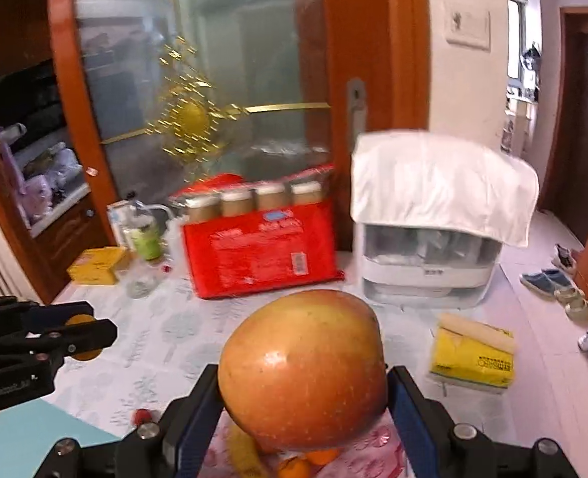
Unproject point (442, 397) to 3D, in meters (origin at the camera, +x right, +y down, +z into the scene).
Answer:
(0.222, 0.228, 0.371)

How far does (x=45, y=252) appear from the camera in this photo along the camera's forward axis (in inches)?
47.52

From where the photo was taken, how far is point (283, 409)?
0.085 metres

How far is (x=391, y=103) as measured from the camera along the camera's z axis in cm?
52.2

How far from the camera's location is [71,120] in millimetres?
652

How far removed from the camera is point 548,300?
140.0 cm

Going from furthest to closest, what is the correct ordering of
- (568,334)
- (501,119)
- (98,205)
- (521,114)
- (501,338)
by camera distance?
(521,114) → (568,334) → (98,205) → (501,119) → (501,338)

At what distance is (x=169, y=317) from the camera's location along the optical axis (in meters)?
0.575

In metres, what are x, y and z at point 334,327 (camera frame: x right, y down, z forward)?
(0.013, 0.029, 0.097)

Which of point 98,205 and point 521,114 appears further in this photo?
point 521,114

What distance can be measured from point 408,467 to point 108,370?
1.758ft

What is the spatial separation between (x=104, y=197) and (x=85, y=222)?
998 millimetres

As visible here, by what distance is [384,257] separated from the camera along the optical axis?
47.6 centimetres

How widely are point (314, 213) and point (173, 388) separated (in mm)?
394

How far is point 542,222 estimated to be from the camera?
2.162m

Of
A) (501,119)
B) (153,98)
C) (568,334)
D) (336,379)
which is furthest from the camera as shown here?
(568,334)

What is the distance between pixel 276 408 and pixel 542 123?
339.2 centimetres

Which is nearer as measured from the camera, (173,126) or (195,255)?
(195,255)

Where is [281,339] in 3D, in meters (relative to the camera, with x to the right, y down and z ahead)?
(-0.004, 0.032, 0.094)

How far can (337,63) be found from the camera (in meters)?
0.511

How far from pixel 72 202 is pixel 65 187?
11.1 centimetres

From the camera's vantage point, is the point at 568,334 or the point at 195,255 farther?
the point at 568,334
